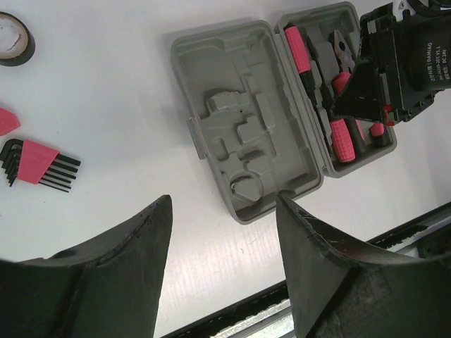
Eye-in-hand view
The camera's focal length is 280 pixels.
Operator: With the camera held level facing south, which way from centre lies the red handle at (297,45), east or west?
Robot: West.
Operator: Would it be wrong to say the red handle is in the left half of the picture?
Robot: Yes.
